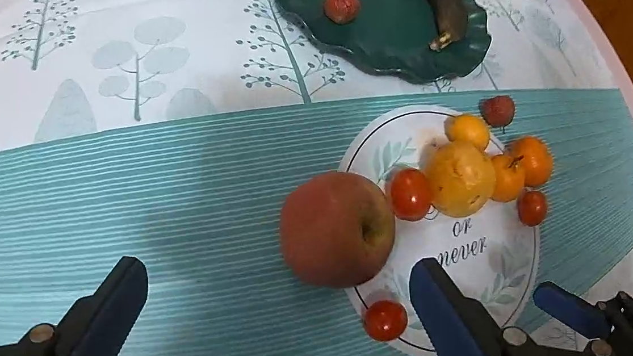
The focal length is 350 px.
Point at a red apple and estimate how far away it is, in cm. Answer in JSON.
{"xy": [336, 229], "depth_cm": 17.2}
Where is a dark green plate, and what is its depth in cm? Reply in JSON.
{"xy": [390, 32], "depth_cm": 30.0}
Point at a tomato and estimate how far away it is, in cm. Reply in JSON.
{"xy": [385, 320], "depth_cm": 19.0}
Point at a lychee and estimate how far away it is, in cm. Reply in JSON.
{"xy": [340, 5], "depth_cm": 27.6}
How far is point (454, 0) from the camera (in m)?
0.298
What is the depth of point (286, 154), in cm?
24.7
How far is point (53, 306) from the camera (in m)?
0.187
